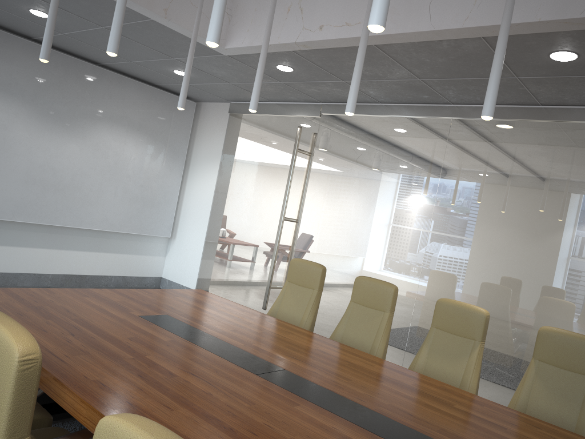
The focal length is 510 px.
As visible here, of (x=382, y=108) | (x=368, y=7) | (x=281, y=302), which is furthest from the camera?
(x=382, y=108)

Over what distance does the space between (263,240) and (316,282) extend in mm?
2997

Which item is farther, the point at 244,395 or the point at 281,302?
the point at 281,302

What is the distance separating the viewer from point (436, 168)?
6.20m

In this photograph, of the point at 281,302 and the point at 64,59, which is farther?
the point at 64,59

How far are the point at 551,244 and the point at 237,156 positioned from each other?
496 cm

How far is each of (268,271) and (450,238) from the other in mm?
2883

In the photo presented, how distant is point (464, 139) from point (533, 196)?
3.47 feet

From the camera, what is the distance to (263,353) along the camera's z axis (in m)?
3.36

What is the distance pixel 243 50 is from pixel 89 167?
11.7 ft

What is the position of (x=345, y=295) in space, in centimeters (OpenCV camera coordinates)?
(72, 103, 681)

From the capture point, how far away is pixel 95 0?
493 cm

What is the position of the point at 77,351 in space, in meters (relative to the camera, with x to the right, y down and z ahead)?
(-1.15, 0.71, 2.72)

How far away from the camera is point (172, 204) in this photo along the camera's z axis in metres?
9.07

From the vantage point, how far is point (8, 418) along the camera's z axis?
4.14 ft

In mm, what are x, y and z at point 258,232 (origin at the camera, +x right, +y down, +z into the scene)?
(-534, 202, 7953)

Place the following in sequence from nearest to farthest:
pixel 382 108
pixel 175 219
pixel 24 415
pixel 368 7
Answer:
1. pixel 24 415
2. pixel 368 7
3. pixel 382 108
4. pixel 175 219

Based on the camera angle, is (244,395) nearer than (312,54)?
Yes

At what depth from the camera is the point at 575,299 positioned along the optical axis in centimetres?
510

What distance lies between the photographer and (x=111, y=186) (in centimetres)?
811

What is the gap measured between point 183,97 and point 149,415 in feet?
11.4

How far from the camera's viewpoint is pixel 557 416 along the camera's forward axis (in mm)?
3453

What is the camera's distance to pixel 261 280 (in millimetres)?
7800
